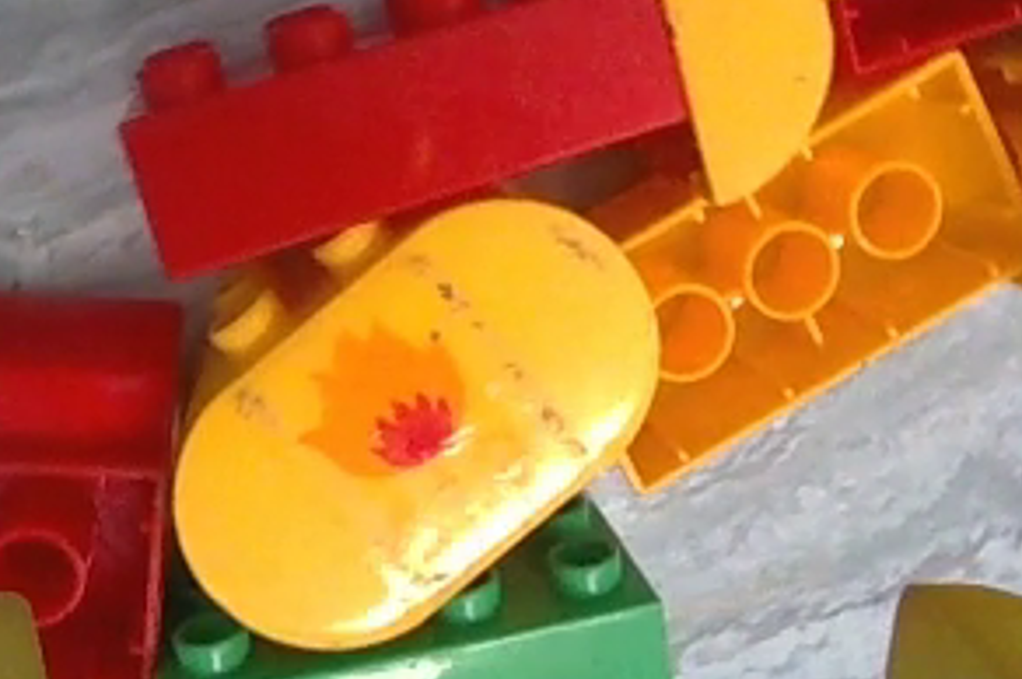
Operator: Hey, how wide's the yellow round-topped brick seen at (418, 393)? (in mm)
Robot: 42 mm
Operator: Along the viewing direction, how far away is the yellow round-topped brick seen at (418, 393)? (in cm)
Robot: 16.2 cm
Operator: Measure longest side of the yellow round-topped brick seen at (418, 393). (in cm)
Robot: 6.2 cm
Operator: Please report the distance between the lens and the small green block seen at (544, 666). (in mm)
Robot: 170 mm
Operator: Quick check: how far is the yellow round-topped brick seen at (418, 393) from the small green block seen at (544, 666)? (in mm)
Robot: 40 mm
